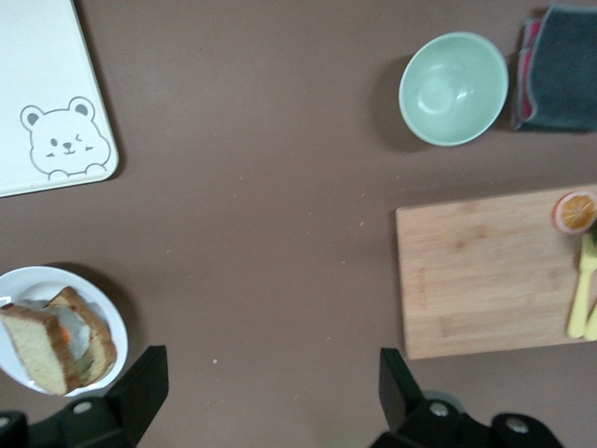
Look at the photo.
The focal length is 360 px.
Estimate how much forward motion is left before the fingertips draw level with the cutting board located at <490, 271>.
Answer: 0.334 metres
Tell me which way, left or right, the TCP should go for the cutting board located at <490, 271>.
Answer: Right
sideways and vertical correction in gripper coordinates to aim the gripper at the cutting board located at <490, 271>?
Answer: Right: 0.279 metres, down: 0.043 metres
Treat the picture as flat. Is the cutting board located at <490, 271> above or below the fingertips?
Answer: Above
